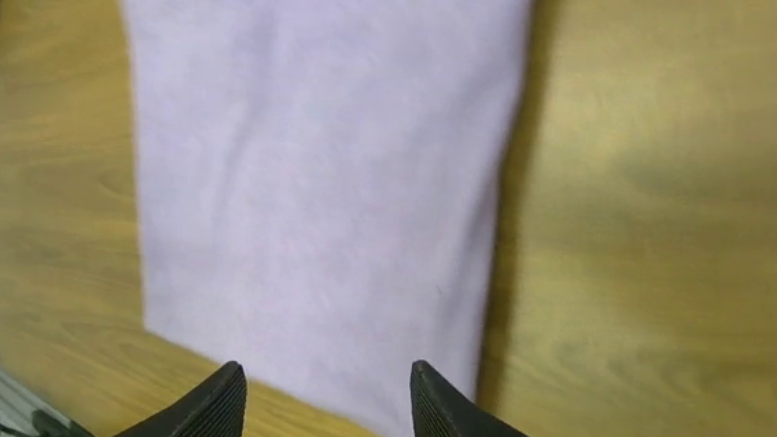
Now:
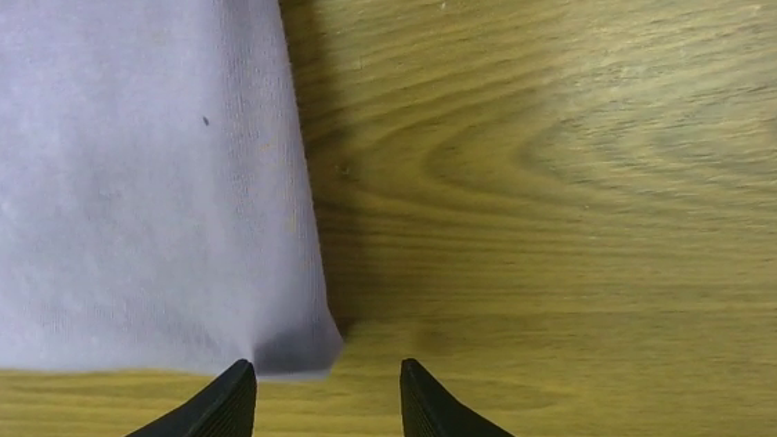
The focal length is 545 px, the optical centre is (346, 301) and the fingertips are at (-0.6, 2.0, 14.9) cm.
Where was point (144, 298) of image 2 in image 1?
[371, 374]
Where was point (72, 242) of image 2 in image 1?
[349, 331]
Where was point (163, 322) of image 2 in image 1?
[375, 393]
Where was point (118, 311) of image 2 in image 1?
[353, 378]
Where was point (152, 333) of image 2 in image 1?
[366, 397]
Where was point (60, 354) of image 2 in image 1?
[308, 391]
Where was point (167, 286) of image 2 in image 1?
[386, 372]
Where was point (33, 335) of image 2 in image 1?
[301, 374]
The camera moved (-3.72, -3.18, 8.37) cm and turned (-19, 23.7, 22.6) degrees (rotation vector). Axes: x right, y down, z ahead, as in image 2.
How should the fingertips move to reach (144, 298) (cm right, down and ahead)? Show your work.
Same point in image 1: (371, 374)
Lens distortion: small
Corrected for the turn = (371, 374) rotated by (19, -23.7, -22.6) degrees = (130, 224)
Parallax in y = 224 − 298 = -74 px
Pixels from centre = 224 − 301 = -77 px
Depth = (focal length × move down − pixels from centre × move ahead) ÷ parallax = (545 × (-3.18) − (-77) × 8.37) ÷ (-74) = (-1733.1 − (-644.49)) ÷ (-74) = -1088.61 ÷ (-74) = 14.7 cm
Right of the camera = (x − centre x) × depth ÷ focal length = (144 − 346) × 14.7 ÷ 545 = -5.4 cm
Down from the camera = (y − centre y) × depth ÷ focal length = (298 − 301) × 14.7 ÷ 545 = -0.1 cm
From the fingertips = (right, down, depth) − fingertips = (-5.4, -0.1, 14.7) − (-0.6, 2.0, 14.9) = (-4.8, -2.1, -0.2) cm
Between the fingers? maybe
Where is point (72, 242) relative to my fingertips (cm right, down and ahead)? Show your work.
Same point in image 1: (349, 331)
Lens distortion: small
Corrected for the turn = (349, 331) rotated by (19, -23.7, -22.6) degrees = (84, 188)
Parallax in y = 188 − 242 = -54 px
Pixels from centre = 188 − 301 = -113 px
Depth = (focal length × move down − pixels from centre × move ahead) ÷ parallax = (545 × (-3.18) − (-113) × 8.37) ÷ (-54) = (-1733.1 − (-945.81)) ÷ (-54) = -787.29 ÷ (-54) = 14.6 cm
Right of the camera = (x − centre x) × depth ÷ focal length = (72 − 346) × 14.6 ÷ 545 = -7.3 cm
Down from the camera = (y − centre y) × depth ÷ focal length = (242 − 301) × 14.6 ÷ 545 = -1.6 cm
From the fingertips = (right, down, depth) − fingertips = (-7.3, -1.6, 14.6) − (-0.6, 2.0, 14.9) = (-6.7, -3.6, -0.3) cm
Between the fingers? no
